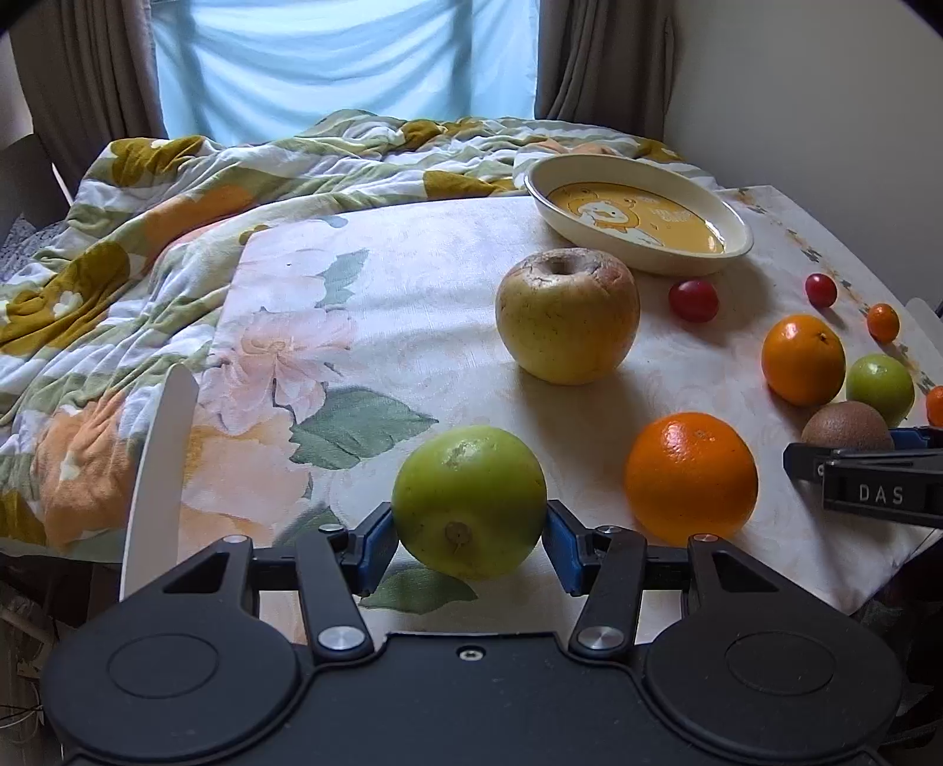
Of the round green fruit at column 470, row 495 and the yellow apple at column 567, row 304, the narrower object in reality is the round green fruit.
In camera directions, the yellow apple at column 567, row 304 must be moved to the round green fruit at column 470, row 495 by 0.040 metres left, 0.068 metres down and 0.058 metres back.
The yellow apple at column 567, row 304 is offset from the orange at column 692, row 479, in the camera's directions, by 0.039 metres left, 0.069 metres up and 0.035 metres forward.
